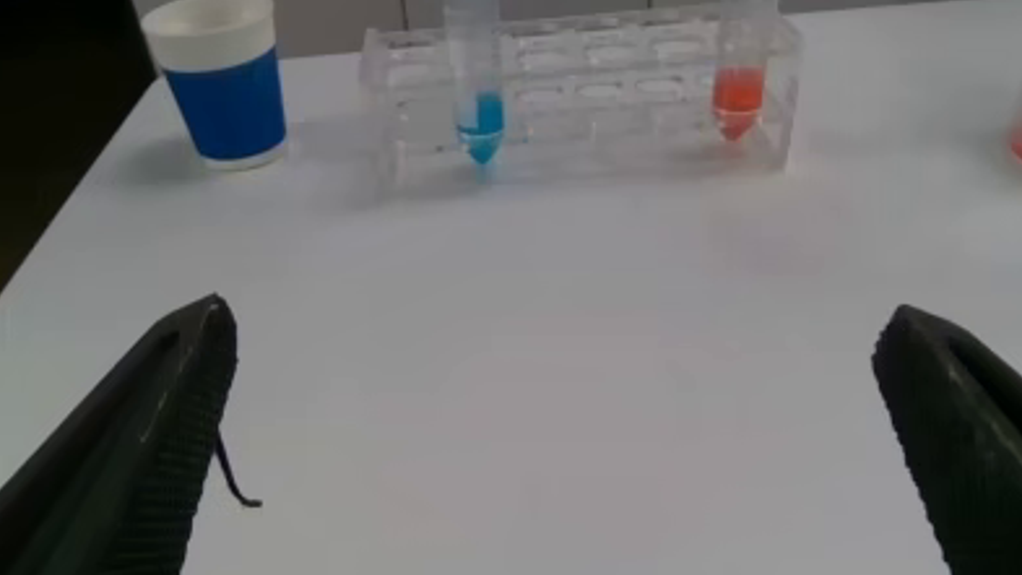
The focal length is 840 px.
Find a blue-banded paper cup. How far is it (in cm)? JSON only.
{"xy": [211, 35], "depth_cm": 47.4}
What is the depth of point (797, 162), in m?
0.49
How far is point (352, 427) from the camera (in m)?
0.35
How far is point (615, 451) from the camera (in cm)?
33.0
